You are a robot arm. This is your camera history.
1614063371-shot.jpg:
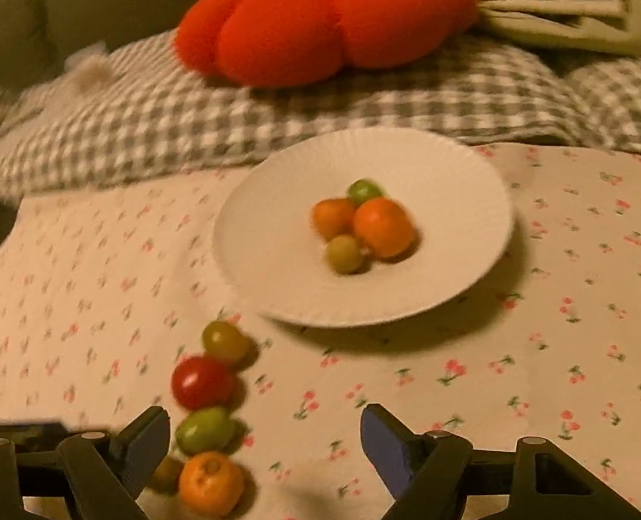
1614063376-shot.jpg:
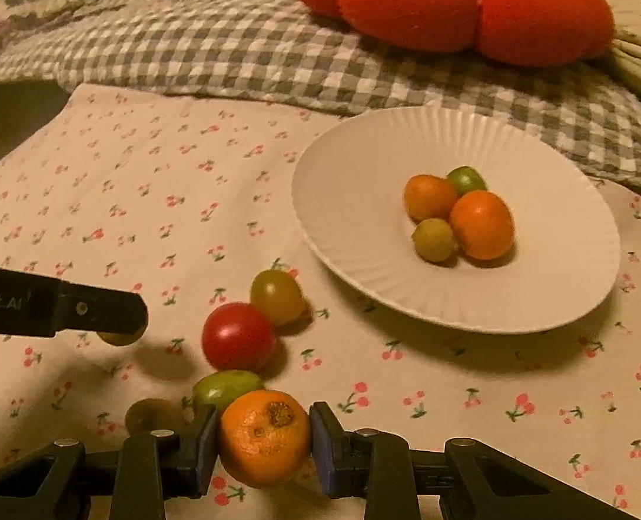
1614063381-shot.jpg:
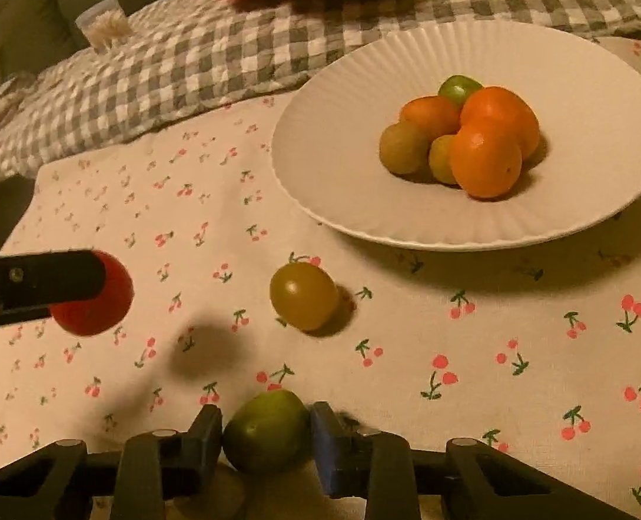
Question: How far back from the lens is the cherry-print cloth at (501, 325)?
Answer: 165 mm.

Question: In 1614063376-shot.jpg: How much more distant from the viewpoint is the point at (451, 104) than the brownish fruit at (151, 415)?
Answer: 177 mm.

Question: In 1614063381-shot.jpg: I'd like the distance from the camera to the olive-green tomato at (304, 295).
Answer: 185 mm.

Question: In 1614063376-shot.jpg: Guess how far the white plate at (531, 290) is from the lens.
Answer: 228 mm.

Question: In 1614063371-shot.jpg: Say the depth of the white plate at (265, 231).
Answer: 335 mm.

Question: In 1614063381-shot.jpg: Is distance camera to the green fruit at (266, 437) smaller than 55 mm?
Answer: No.

